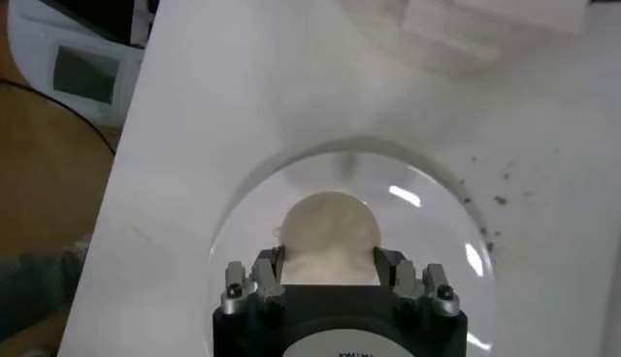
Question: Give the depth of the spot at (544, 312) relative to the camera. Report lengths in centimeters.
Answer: 37.1

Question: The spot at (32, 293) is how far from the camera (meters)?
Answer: 0.830

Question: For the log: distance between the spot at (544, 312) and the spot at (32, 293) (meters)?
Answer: 1.121

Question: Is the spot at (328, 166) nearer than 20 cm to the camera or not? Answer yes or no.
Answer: No.

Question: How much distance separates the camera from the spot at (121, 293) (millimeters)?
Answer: 353

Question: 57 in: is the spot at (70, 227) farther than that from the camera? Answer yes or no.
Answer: No.

